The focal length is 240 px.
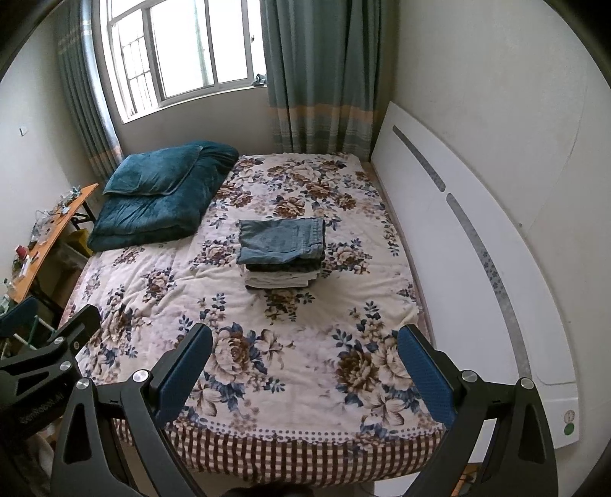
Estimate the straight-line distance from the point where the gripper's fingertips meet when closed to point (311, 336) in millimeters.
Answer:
683

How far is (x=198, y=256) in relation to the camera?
1013mm

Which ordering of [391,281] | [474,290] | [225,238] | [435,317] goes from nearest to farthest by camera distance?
[474,290], [435,317], [391,281], [225,238]

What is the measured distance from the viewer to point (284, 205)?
1.21m

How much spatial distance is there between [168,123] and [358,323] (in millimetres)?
2118

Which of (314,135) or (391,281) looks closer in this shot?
(391,281)

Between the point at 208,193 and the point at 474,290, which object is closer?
the point at 474,290

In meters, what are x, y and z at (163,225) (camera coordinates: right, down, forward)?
(-0.725, -0.171, 1.031)

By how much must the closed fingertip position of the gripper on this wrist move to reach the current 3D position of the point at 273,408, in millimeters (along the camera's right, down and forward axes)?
(-98, 425, 484)

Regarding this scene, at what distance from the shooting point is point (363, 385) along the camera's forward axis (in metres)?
0.65

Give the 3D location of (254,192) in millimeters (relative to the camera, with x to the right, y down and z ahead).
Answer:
(-292, -382, 1292)

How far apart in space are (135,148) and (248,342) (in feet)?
7.24

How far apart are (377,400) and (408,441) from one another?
7.41 inches

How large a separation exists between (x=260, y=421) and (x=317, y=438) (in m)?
0.18

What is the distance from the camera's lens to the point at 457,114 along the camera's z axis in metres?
0.67

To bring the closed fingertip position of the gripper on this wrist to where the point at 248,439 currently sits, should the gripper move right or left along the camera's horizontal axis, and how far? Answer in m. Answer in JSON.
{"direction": "left", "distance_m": 0.173}

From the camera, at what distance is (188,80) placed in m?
1.38

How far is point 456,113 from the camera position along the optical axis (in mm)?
665

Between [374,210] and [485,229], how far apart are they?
671 millimetres

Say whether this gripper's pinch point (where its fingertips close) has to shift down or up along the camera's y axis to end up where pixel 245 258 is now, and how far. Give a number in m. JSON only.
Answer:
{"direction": "up", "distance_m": 0.039}

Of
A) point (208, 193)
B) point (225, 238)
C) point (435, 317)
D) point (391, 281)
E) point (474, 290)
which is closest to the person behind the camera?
point (474, 290)

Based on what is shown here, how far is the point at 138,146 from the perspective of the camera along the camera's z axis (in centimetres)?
165.4

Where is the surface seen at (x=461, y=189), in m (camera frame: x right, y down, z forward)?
(0.567, -0.254, 0.684)

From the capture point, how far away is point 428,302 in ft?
2.76

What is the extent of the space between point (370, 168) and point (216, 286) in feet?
4.24

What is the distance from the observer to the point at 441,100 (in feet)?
2.45
